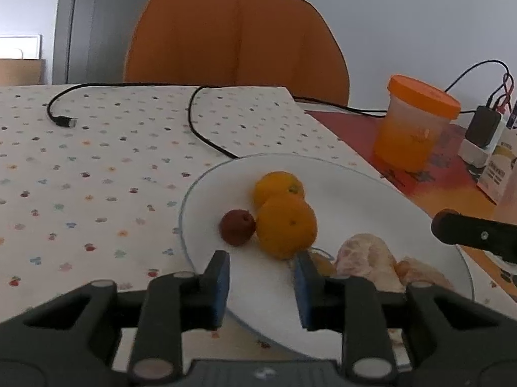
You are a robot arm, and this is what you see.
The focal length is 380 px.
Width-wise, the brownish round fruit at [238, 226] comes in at 2.3 centimeters.
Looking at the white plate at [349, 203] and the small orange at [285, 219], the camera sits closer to the small orange.
